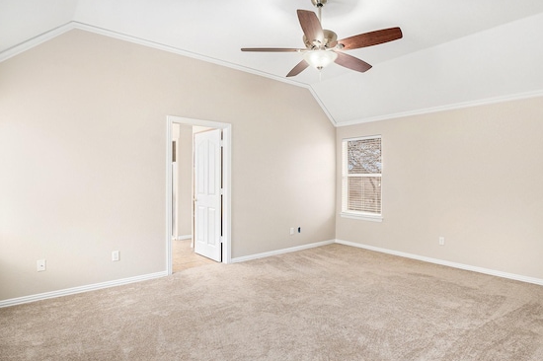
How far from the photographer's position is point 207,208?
16.6 ft

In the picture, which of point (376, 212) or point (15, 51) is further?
point (376, 212)

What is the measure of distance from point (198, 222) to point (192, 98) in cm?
204

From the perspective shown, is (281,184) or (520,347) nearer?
(520,347)

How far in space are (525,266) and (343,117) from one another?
3506 millimetres

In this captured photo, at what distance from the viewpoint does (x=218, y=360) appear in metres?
2.30

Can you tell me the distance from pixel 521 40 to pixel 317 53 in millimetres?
2360

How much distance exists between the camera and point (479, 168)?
4347 millimetres

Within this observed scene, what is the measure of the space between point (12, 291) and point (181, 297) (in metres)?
1.60

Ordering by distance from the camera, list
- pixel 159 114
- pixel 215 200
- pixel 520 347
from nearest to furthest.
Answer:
pixel 520 347, pixel 159 114, pixel 215 200

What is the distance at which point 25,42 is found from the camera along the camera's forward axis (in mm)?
3222

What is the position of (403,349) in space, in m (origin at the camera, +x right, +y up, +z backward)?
(0.98, -1.26, -2.42)

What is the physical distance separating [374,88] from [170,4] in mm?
3240

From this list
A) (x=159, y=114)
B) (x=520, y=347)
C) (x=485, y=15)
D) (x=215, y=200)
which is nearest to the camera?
(x=520, y=347)

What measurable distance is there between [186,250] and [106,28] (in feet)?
11.6

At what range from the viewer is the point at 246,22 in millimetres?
3375

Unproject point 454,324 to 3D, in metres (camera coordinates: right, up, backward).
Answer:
(1.60, -1.26, -2.83)

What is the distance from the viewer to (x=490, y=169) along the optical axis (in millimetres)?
4248

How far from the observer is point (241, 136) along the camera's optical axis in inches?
192

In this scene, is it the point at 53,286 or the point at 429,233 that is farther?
the point at 429,233

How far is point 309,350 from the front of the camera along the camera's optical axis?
2415 millimetres

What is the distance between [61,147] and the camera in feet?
11.4

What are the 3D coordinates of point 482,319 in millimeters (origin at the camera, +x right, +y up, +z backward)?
(1910, -1256, -2921)
